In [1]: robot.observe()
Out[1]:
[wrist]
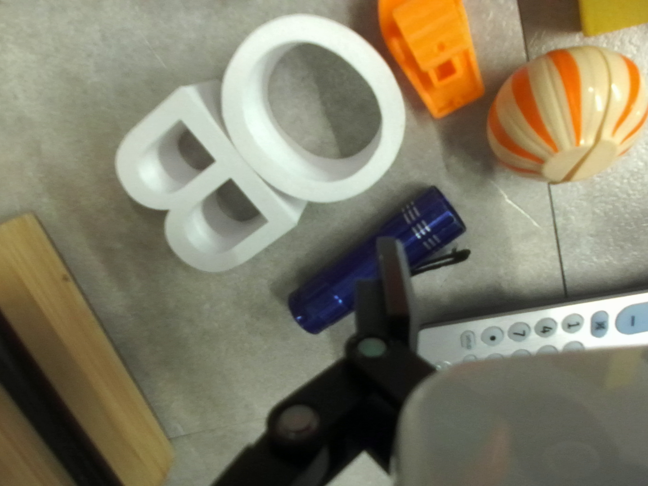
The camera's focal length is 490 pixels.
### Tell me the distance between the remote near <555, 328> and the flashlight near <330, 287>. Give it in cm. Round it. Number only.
10

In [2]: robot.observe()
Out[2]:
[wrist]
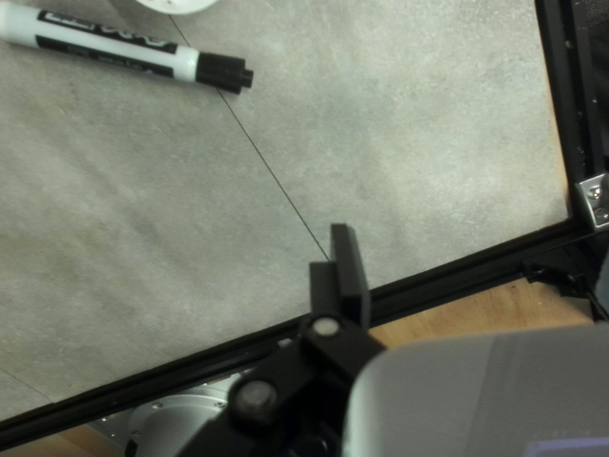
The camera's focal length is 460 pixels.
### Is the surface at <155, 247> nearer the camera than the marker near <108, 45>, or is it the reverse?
marker near <108, 45>

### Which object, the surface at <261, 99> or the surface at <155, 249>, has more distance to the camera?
surface at <155, 249>

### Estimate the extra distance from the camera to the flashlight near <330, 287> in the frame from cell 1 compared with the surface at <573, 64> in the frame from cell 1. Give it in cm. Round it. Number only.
6

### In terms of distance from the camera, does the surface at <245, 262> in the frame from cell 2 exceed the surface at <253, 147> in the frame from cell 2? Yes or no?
yes

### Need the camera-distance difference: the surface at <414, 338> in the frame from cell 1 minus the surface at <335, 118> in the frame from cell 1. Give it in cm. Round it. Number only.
-10

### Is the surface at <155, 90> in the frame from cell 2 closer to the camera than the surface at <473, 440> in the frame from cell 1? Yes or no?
no

